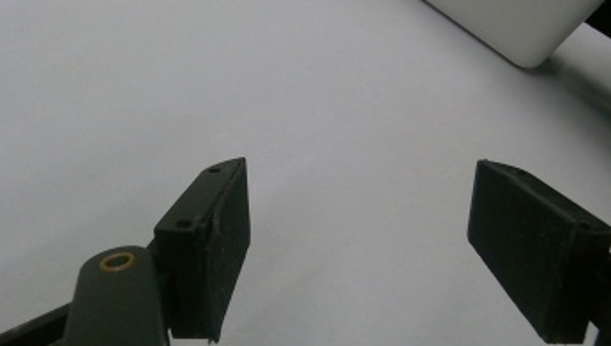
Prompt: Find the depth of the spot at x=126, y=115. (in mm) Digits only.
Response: 204

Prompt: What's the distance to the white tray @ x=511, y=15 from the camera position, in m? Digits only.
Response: 0.326

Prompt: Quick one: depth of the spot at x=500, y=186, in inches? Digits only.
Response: 3.7

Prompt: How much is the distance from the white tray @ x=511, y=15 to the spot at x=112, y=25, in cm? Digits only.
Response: 31.2

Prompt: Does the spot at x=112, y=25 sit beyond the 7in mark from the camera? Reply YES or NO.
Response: YES

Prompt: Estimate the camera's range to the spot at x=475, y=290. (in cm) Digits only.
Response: 19.6

